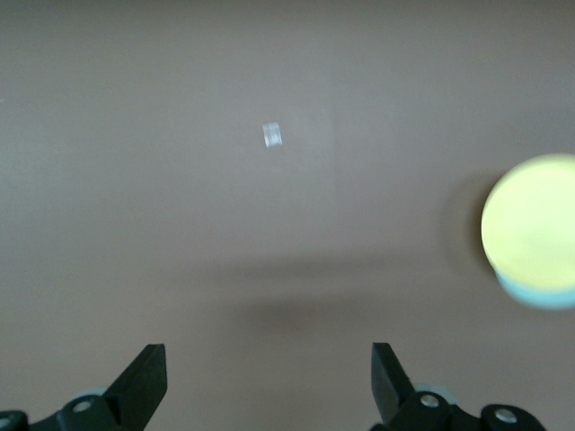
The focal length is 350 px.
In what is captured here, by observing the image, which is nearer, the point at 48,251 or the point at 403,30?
the point at 403,30

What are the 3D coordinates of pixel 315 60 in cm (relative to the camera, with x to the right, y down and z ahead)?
(3.7, -23.3, 50.9)

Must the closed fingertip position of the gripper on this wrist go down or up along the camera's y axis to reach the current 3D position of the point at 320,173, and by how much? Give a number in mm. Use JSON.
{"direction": "up", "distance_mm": 131}

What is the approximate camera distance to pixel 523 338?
0.539 metres

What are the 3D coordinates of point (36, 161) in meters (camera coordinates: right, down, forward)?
(-0.398, -0.091, 0.540)

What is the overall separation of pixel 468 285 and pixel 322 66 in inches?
15.74

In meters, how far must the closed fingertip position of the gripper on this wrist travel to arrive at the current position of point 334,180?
0.389

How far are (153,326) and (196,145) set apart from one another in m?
0.297

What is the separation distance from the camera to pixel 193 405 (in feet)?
1.870

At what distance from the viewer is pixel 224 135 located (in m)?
0.525

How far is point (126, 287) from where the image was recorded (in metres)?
0.555

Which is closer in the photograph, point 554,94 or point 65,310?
point 554,94

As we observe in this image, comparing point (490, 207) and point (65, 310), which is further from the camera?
point (65, 310)

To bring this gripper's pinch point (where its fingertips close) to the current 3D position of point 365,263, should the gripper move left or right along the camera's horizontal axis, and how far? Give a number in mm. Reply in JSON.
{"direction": "right", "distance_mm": 126}

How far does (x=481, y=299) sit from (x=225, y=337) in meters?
0.405

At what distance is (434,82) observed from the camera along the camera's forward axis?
0.506 metres

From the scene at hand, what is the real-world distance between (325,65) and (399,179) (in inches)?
7.86

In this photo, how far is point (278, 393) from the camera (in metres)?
0.563

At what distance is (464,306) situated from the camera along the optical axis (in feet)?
1.764

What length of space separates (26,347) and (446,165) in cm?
73.3

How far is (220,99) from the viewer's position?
52.0 centimetres

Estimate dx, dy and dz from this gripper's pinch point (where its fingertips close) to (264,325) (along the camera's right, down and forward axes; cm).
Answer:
(-3.0, 10.6, 38.8)

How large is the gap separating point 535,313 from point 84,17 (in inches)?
32.33

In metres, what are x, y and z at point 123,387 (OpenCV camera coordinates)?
(-0.056, 0.056, 0.116)

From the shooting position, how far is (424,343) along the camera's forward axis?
0.545 meters
